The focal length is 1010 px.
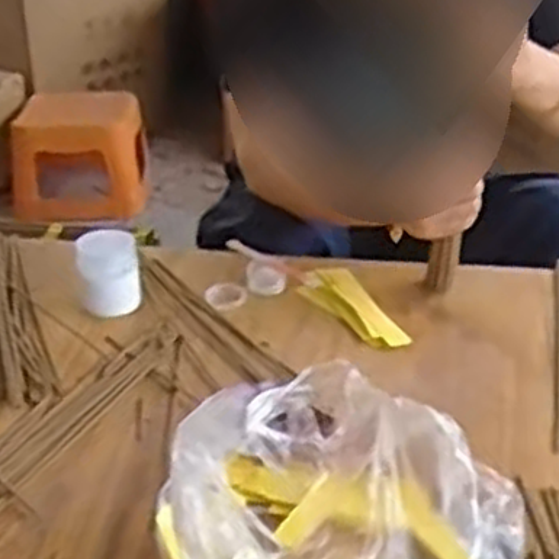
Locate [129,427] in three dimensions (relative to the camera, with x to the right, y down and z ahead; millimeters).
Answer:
(-114, 114, 784)

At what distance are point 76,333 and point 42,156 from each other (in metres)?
1.221

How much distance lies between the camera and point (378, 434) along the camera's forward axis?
69.0 centimetres

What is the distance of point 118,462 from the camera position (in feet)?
2.468

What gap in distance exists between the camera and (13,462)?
0.749 metres

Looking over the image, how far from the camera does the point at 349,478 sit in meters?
0.675

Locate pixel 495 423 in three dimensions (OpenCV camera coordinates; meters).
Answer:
(0.168, 0.111, 0.777)

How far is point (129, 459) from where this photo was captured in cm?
75.4

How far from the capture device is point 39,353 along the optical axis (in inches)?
34.43

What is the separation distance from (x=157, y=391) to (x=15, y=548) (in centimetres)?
18.9

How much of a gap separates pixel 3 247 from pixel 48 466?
358 mm

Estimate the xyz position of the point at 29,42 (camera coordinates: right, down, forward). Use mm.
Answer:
(-526, -500, 2172)

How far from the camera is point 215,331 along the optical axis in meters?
0.899

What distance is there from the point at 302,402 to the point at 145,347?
0.615 ft

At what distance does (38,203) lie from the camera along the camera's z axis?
2.048 meters

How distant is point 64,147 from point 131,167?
0.136 metres

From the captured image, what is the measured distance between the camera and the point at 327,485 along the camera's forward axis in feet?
2.234

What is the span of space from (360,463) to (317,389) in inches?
3.34
